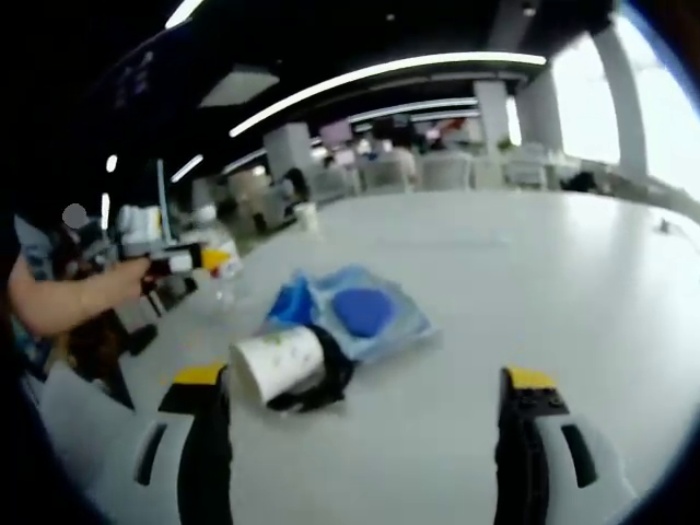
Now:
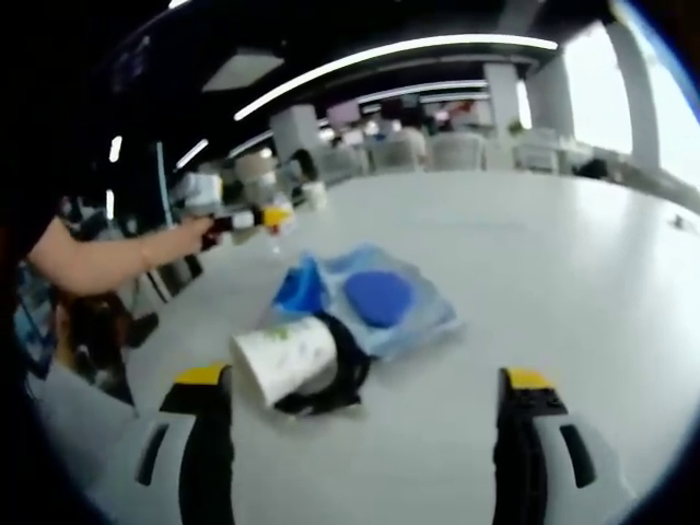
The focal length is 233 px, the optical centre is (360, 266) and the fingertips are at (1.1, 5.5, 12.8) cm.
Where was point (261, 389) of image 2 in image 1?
[259, 388]
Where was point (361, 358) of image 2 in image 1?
[345, 362]
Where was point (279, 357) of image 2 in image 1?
[274, 360]
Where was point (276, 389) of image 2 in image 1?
[271, 389]
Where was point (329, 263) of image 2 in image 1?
[319, 281]
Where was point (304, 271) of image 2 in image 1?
[296, 288]
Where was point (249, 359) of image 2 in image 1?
[248, 360]
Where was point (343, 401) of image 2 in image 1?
[330, 399]
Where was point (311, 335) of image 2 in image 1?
[301, 342]
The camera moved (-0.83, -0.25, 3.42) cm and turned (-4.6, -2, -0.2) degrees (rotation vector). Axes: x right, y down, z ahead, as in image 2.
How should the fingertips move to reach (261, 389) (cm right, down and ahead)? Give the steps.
Match in image 1: (259, 388)
Lens distortion: large, but it has little effect on this depth
Corrected for the turn = (259, 388) rotated by (4.6, 2, 0.2) degrees = (272, 363)
Shift in y = 363 - 389 = -26 px
Pixels from centre = 363 - 266 = 97 px
Depth = (focal length * move down - pixels from centre * move ahead) / shift = (233 * (-0.25) - 97 * 3.42) / (-26) = (-58.25 - 331.74) / (-26) = -389.99 / (-26) = 15.0 cm
Right of the camera: about -7.6 cm
Down from the camera: about 9.5 cm
From the fingertips = (right, down, depth) - fingertips = (-7.6, 9.5, 15.0) - (1.1, 5.5, 12.8) = (-8.7, 4.0, 2.2) cm
Would the fingertips close on that exact spot? no
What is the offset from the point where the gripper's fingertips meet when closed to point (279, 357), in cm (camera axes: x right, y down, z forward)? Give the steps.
Match in image 1: (274, 360)
Lens distortion: large, but it has little effect on this depth
Corrected for the turn = (274, 360) rotated by (4.6, 2, 0.2) degrees = (285, 338)
Shift in y = 338 - 357 = -19 px
Pixels from centre = 338 - 266 = 72 px
Depth = (focal length * move down - pixels from centre * move ahead) / shift = (233 * (-0.25) - 72 * 3.42) / (-19) = (-58.25 - 246.24) / (-19) = -304.49 / (-19) = 16.0 cm
Right of the camera: about -6.1 cm
Down from the camera: about 6.9 cm
From the fingertips = (right, down, depth) - fingertips = (-6.1, 6.9, 16.0) - (1.1, 5.5, 12.8) = (-7.2, 1.4, 3.2) cm
Would the fingertips close on that exact spot? no
